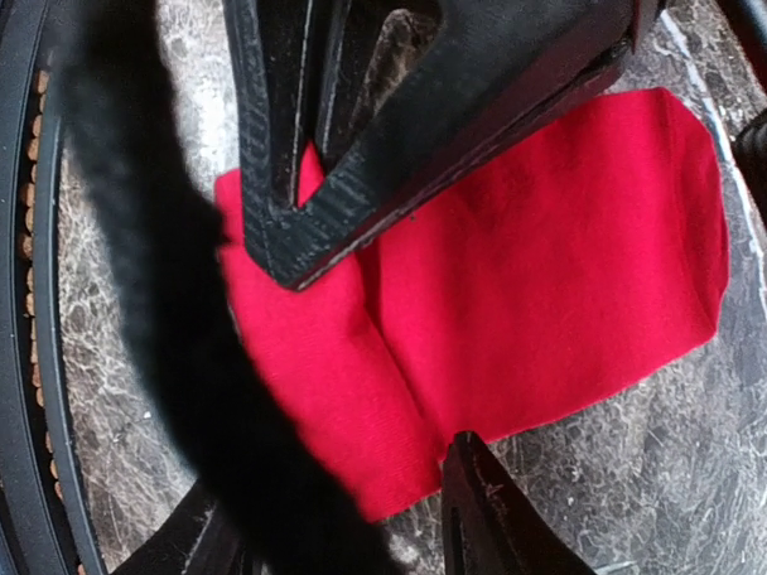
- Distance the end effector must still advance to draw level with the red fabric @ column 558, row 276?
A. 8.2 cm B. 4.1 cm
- B.
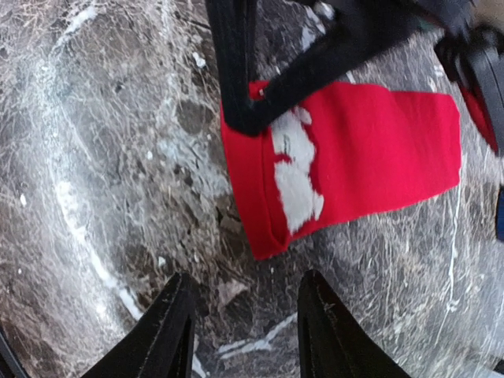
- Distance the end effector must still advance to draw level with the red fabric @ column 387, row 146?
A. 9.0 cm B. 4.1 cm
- A.
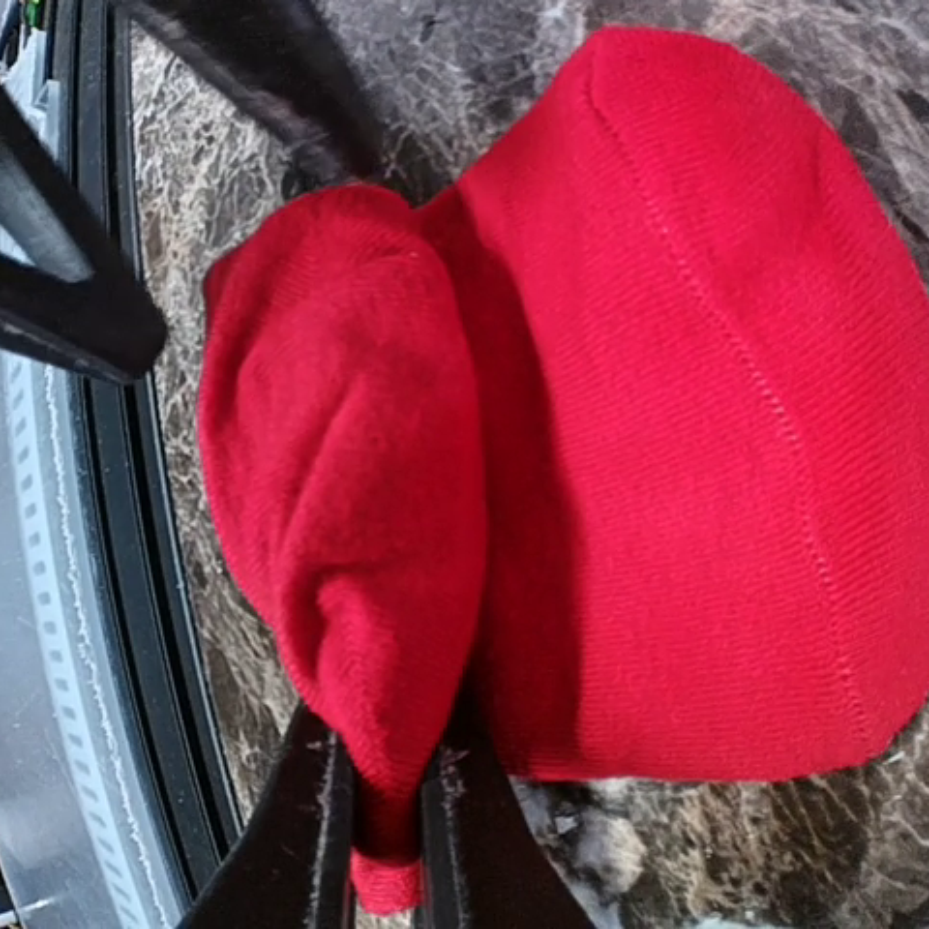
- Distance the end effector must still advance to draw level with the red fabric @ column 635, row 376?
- 0.9 cm
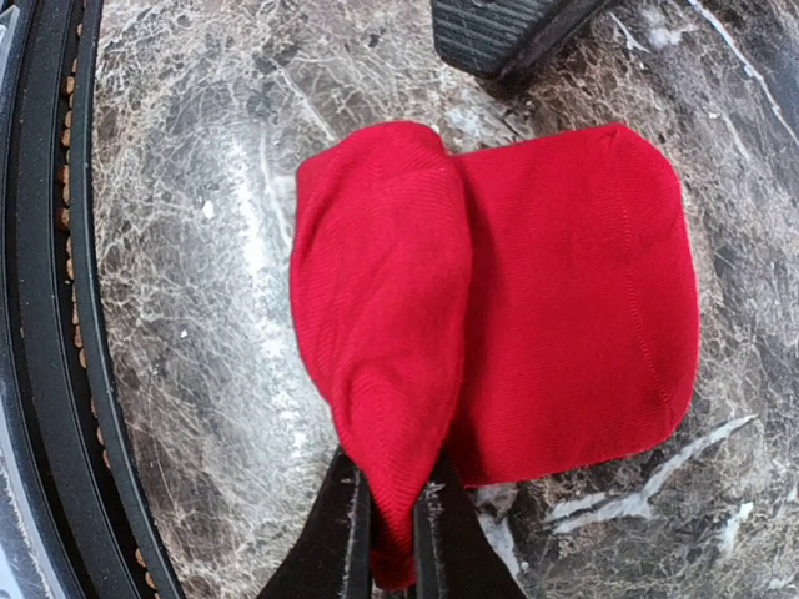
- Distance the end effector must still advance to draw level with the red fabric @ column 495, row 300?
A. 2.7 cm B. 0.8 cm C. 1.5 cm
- A.
